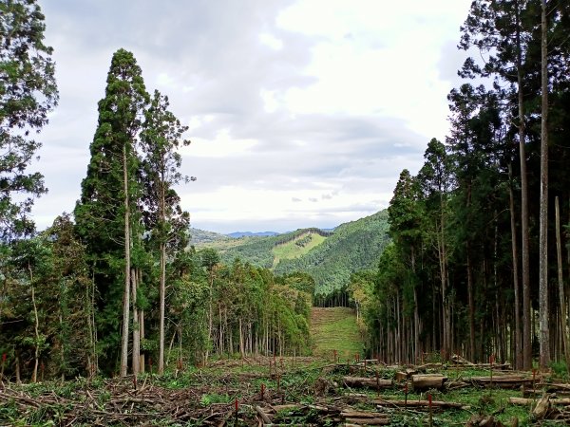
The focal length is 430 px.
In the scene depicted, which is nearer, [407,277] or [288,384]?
[288,384]

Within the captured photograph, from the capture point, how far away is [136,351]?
19.7 meters

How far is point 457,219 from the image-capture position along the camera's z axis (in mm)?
21203

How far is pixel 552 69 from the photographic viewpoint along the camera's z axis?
1565 centimetres

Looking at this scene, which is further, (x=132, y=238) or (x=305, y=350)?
(x=305, y=350)

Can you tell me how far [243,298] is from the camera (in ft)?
162

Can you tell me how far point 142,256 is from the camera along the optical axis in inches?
804

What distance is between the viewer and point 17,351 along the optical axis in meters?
20.4

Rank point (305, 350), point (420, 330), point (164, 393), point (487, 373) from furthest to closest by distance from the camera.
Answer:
point (305, 350)
point (420, 330)
point (487, 373)
point (164, 393)

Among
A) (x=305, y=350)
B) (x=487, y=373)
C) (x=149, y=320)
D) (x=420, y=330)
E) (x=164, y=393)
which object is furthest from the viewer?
(x=305, y=350)

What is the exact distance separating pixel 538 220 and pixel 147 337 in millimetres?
21620

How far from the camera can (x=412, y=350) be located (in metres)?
36.0

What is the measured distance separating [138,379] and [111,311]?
7.58m

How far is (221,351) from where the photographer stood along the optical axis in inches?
1981

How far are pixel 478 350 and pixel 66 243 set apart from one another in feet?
84.0

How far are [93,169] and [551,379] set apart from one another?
19.4 metres

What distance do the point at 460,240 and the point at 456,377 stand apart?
1024 centimetres

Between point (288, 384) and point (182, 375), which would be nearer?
point (288, 384)

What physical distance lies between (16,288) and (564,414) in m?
21.6

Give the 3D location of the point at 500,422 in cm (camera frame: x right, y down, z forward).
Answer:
(338, 329, 681)

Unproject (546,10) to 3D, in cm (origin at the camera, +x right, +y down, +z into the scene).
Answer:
(873, -676, 1445)

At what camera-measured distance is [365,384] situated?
1200 cm

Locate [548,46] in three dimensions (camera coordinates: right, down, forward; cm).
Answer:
(878, -558, 1442)
